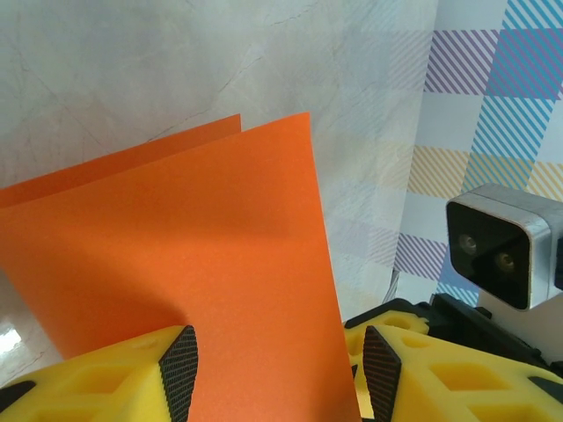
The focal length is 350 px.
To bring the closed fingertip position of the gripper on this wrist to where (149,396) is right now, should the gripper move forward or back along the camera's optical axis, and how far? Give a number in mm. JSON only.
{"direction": "back", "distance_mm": 30}

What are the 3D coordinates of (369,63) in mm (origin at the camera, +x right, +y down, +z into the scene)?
(74, -117, 271)

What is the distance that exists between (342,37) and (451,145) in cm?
42.8

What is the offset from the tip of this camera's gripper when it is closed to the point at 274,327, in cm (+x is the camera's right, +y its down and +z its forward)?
(-0.1, 0.2, 1.7)

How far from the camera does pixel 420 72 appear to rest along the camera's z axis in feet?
1.428

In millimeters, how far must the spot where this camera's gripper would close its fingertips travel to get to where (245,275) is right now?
21

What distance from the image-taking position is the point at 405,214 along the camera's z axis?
655 mm

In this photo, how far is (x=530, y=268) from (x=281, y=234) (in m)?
0.097

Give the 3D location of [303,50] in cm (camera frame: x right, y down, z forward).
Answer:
(1.4, -8.4, 17.9)

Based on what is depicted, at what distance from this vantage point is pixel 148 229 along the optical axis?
0.088 metres

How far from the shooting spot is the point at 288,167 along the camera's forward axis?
0.321ft

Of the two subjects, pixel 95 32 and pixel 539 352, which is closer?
pixel 95 32

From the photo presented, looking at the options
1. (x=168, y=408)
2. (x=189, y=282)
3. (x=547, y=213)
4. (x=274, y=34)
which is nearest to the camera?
(x=168, y=408)

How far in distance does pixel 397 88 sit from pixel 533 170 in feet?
1.044

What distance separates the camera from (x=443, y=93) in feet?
1.781

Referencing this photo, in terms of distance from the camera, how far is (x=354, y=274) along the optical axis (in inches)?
15.29

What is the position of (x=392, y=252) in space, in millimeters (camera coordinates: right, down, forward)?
(195, 68, 577)

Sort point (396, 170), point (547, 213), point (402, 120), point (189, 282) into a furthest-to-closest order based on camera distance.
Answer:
1. point (396, 170)
2. point (402, 120)
3. point (547, 213)
4. point (189, 282)

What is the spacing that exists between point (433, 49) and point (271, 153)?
1.796 ft

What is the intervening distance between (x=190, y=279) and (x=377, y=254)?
41.8 centimetres

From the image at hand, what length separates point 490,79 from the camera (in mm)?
505

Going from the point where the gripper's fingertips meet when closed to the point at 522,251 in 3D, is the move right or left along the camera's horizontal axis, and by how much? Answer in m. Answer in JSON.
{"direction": "right", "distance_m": 0.090}

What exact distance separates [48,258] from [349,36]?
0.715ft

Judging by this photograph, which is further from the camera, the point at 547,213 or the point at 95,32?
the point at 547,213

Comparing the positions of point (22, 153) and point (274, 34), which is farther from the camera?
point (274, 34)

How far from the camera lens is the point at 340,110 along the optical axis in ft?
0.797

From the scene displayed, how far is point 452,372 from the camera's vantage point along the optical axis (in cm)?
7.1
